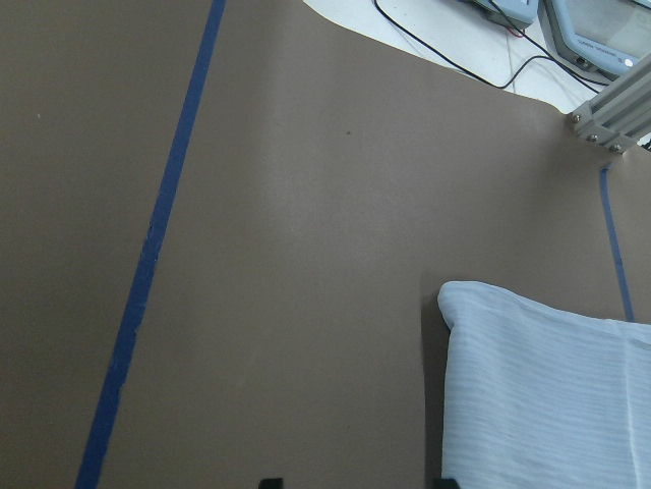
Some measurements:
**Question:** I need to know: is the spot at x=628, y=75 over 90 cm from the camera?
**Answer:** nope

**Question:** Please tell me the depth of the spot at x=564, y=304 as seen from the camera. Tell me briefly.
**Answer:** Roughly 39.3 cm.

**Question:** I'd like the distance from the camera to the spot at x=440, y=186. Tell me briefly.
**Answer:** I'd estimate 39.3 cm.

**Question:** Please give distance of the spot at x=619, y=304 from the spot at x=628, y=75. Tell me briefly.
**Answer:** 21.3 cm or so.

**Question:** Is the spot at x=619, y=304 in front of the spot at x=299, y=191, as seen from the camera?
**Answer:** nope

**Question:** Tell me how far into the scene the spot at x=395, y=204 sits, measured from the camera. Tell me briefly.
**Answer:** Roughly 36.7 cm from the viewpoint.

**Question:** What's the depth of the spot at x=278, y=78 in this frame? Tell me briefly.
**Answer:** That's 37.3 cm.

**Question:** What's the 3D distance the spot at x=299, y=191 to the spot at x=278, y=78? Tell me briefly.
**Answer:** Roughly 10.0 cm in a straight line.

